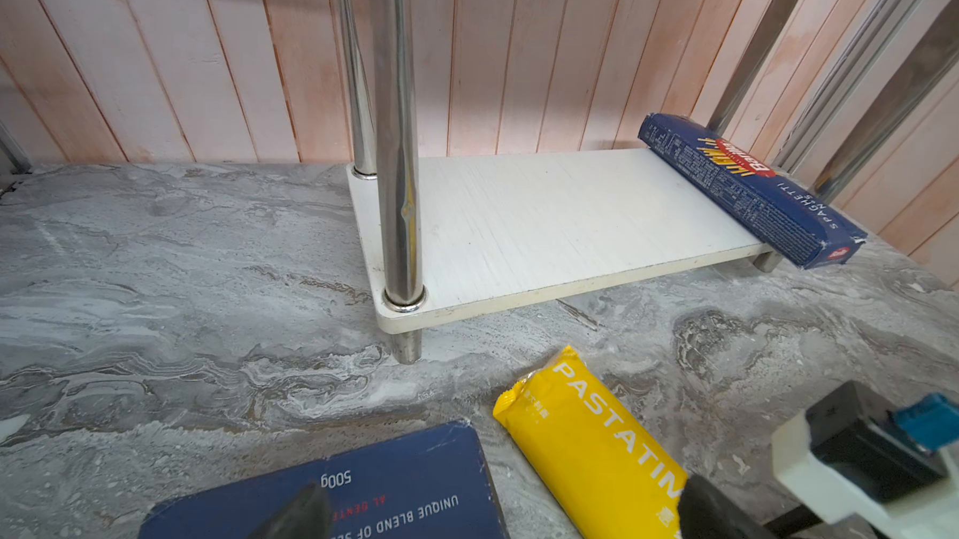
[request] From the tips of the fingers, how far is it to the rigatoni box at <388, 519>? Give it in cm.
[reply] 9.0
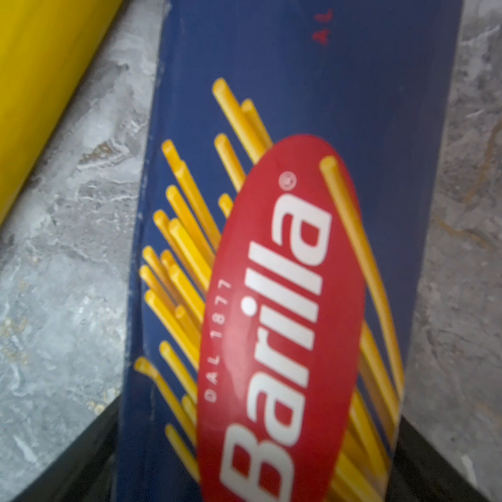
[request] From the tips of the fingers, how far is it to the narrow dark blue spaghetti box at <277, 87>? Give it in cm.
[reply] 9.0
